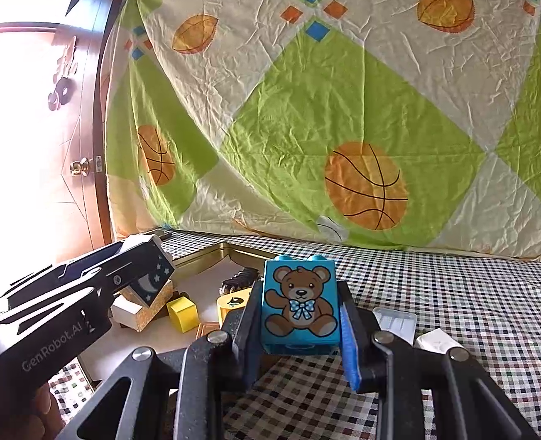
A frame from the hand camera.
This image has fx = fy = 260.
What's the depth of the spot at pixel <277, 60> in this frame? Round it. around 43 centimetres
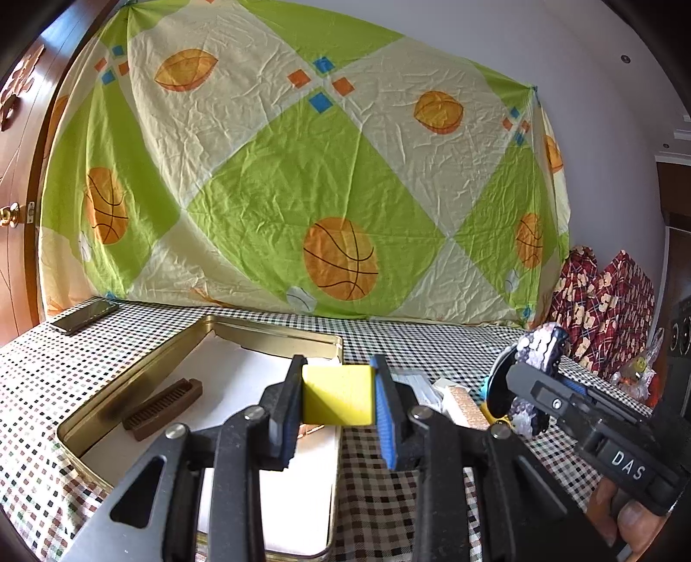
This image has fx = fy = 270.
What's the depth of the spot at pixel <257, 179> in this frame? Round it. around 43 centimetres
